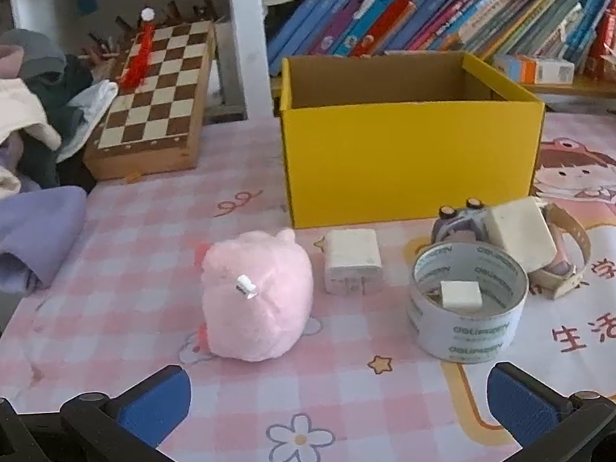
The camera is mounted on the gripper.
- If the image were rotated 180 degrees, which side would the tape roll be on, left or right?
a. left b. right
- a. left
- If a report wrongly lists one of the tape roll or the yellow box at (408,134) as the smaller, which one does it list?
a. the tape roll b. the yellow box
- b. the yellow box
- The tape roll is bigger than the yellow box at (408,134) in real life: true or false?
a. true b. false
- b. false
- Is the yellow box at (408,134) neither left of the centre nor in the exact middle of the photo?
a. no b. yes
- b. yes
